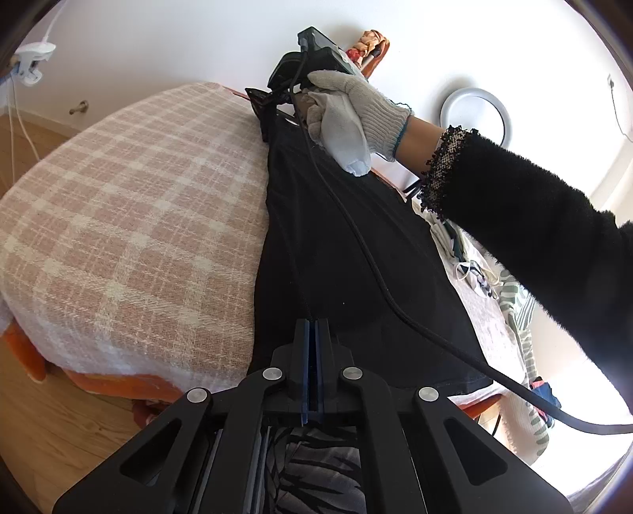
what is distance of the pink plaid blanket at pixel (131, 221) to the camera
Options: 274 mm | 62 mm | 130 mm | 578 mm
130 mm

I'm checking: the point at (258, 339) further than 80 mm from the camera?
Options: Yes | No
Yes

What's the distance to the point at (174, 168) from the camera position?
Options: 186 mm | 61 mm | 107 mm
186 mm

